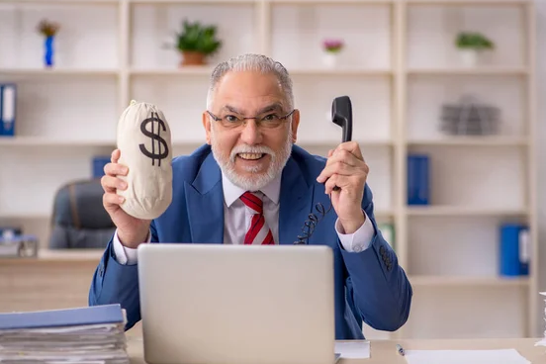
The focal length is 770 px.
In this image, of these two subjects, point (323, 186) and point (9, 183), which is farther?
point (9, 183)

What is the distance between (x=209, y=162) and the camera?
2078mm

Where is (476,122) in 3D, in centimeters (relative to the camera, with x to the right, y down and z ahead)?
(124, -37, 470)

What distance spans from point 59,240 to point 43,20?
1.85m

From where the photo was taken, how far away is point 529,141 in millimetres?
4616

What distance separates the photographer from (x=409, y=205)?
4.68 metres

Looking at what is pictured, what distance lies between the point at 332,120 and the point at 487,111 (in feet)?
10.7

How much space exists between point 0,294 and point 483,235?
305 centimetres

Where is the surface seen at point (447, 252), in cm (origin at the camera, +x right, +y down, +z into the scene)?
(111, 45, 490)

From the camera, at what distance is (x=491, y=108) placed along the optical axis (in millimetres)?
4746

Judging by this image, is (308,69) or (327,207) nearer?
(327,207)

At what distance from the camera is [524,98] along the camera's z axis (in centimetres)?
485

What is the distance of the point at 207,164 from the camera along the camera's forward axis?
207cm

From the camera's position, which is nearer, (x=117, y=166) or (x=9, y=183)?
(x=117, y=166)

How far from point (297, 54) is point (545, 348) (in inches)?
138

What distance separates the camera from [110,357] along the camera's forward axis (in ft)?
4.36

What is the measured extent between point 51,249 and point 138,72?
4.71 feet

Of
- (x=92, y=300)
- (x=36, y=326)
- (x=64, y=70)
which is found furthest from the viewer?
(x=64, y=70)

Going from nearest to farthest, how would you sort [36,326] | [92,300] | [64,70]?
1. [36,326]
2. [92,300]
3. [64,70]

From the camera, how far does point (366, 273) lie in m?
1.72

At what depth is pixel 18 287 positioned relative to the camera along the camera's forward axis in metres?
3.07

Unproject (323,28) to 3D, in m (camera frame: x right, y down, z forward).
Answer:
(0.32, -0.97, 4.85)

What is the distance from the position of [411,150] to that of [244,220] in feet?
9.87
